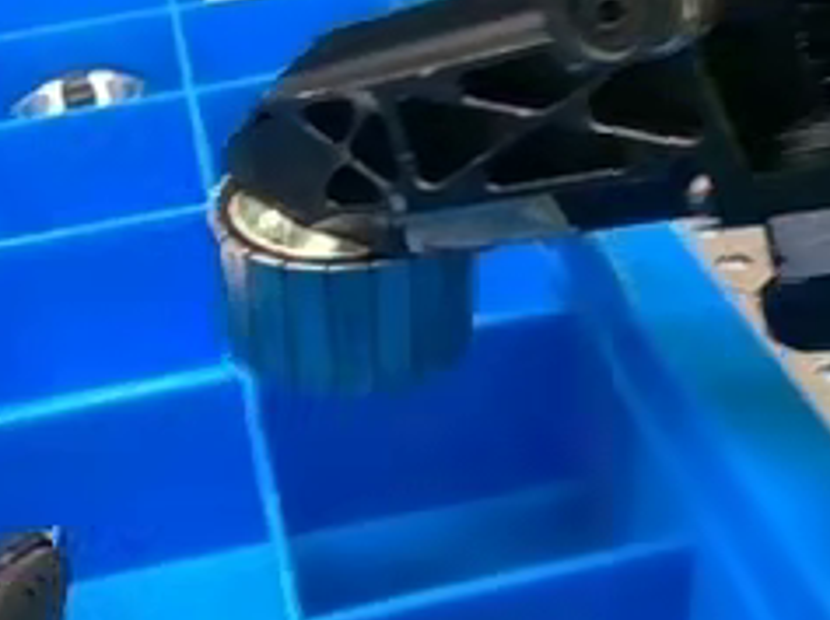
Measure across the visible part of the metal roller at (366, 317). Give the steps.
Physical span ≈ 3.3 cm
Edge pixels: (226, 278), (466, 345)
Span in the image = √((466 − 226)² + (345 − 278)²) = 249 px
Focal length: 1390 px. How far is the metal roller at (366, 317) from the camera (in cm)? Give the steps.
Distance = focal length × physical span ÷ span in the image = 1390 × 3.3 ÷ 249 = 18.4 cm
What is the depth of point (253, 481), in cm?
22.3
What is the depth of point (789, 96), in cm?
13.2
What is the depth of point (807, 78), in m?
0.131
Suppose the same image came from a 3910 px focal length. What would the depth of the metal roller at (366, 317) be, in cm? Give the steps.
Distance = focal length × physical span ÷ span in the image = 3910 × 3.3 ÷ 249 = 51.8 cm
